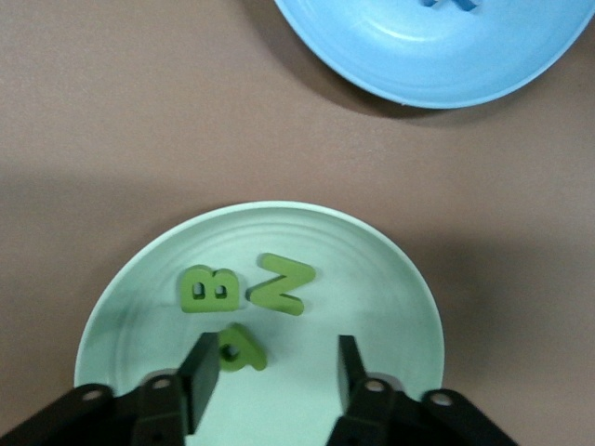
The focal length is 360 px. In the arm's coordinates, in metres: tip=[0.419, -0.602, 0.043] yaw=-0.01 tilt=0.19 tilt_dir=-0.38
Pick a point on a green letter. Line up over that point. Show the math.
Green letter: pixel (267, 295)
Going straight down, the gripper lands at: (269, 326)
Error right in the image ~ -0.001 m
Error up in the image ~ 0.021 m
Image right, in the arm's axes = (cos(yaw), sin(yaw)) = (cos(-0.01), sin(-0.01)) = (1.000, -0.010)
Image up, in the arm's axes = (-sin(yaw), cos(yaw)) = (0.010, 1.000)
Move = error right * image right + error up * image up = -0.001 * (1.000, -0.010) + 0.021 * (0.010, 1.000) = (-0.001, 0.021) m
Goal = tip + move = (0.419, -0.602) + (-0.001, 0.021) = (0.418, -0.581) m
Distance to move = sqrt((-0.001)**2 + 0.021**2) = 0.021 m
Already lined up (within 0.02 m)? 0.021 >= 0.02, so no
